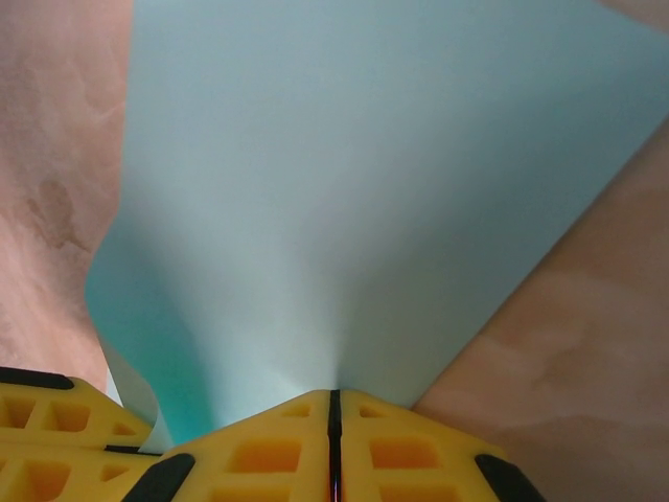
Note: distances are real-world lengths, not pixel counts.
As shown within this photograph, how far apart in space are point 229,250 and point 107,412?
0.06m

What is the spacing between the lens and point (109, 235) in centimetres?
13.3

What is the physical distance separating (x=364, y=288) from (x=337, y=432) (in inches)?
1.12

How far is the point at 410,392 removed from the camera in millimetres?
82

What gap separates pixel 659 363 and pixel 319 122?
64 millimetres

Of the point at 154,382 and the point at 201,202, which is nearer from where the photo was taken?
the point at 201,202

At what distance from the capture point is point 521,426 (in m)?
0.07

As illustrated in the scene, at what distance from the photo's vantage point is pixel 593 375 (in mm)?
61

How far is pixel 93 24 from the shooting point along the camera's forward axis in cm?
10.2

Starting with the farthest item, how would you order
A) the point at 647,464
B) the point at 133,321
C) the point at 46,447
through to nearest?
the point at 133,321 > the point at 46,447 > the point at 647,464

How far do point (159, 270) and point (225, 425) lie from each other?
5.2cm

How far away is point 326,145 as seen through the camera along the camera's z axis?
0.245ft

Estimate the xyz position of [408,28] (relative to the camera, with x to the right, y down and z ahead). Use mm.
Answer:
(11, -33, 60)

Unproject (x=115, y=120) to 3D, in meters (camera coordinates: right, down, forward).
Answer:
(-0.059, -0.036, 0.110)

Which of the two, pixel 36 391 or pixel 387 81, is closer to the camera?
pixel 387 81

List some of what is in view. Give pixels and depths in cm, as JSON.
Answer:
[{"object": "sheet", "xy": [356, 187], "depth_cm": 7.4}]

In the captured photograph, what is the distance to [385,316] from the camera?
3.14 inches

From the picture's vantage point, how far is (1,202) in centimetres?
18.1
